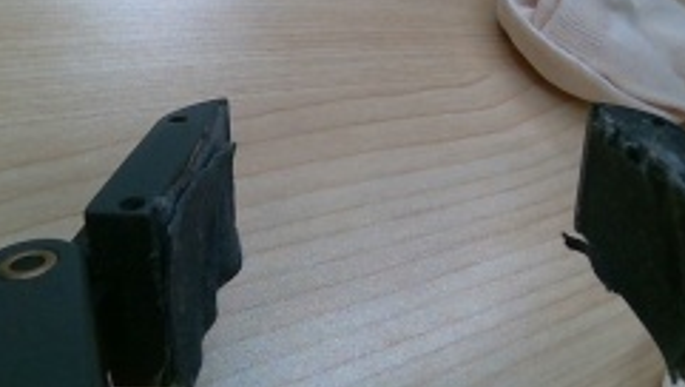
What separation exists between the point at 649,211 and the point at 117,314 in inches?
2.66

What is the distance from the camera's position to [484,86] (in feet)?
0.620

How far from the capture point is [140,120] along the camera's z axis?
0.142m

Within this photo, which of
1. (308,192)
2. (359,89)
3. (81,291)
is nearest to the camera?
(81,291)

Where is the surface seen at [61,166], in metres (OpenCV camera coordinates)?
(-0.059, -0.006, 0.130)

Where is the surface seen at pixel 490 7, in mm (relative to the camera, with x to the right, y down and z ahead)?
(54, -68, 219)

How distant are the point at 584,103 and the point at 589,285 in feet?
0.236

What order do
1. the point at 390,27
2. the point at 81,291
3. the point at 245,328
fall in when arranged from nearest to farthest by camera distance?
the point at 81,291 → the point at 245,328 → the point at 390,27

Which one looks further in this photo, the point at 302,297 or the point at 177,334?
the point at 302,297

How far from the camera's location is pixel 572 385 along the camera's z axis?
5.33 inches

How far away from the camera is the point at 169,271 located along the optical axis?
7.1cm

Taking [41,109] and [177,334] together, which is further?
[41,109]

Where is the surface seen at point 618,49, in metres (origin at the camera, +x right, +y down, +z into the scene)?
(0.089, -0.047, 0.195)

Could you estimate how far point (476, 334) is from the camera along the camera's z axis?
0.445 ft

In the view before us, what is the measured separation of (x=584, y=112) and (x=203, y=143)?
148 mm

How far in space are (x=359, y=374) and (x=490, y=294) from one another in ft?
0.126

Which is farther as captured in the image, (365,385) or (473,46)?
(473,46)

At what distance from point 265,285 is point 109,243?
6.1 cm

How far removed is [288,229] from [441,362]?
0.043 meters

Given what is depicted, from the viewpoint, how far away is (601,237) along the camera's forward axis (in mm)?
94

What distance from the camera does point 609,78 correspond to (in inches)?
7.66

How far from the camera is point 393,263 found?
0.140 meters

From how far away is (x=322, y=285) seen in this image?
132mm
